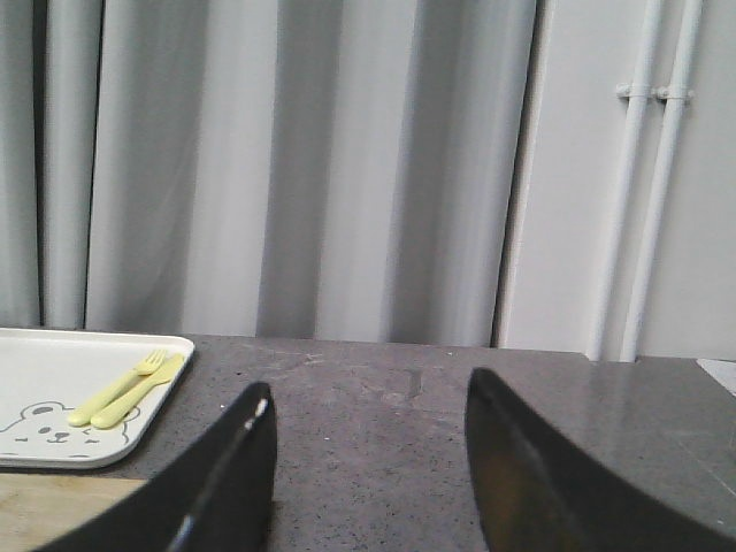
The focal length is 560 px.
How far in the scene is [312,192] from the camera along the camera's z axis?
0.770 metres

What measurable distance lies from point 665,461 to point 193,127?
66.5cm

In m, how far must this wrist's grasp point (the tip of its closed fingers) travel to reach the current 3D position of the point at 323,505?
0.353

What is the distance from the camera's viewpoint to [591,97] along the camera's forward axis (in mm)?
718

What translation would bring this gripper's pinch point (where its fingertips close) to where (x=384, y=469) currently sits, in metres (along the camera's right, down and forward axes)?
(0.014, 0.145, 0.368)

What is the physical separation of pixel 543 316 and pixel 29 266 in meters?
0.679

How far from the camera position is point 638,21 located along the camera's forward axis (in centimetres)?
70.4

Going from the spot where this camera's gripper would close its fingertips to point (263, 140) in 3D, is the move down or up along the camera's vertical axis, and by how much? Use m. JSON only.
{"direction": "up", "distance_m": 0.187}

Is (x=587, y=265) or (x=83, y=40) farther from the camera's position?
(x=587, y=265)

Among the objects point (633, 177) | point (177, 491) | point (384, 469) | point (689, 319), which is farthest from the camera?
point (689, 319)

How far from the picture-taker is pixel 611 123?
725 mm

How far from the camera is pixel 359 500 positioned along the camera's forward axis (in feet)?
1.447

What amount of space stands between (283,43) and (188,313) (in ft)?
1.293

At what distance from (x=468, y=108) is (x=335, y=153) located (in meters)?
0.185

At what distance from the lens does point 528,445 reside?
83 mm

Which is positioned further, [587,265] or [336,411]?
[587,265]

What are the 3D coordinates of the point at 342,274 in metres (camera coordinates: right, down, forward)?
(-0.031, 0.016, 0.789)

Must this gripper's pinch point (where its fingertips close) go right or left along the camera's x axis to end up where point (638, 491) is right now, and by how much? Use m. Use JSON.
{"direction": "right", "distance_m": 0.031}

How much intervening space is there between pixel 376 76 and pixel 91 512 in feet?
1.862

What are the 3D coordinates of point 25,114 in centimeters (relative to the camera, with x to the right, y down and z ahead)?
(-41.0, -18.0, 69.2)

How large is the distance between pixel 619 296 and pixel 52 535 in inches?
26.77

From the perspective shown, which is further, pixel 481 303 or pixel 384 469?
pixel 481 303

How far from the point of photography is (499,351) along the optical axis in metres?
0.773

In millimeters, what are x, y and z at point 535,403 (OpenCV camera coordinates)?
(188, 155, 628)

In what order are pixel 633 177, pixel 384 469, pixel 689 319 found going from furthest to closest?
pixel 689 319
pixel 633 177
pixel 384 469

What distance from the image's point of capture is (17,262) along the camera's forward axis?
2.359 feet

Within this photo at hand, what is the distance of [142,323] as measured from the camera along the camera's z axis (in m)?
0.795
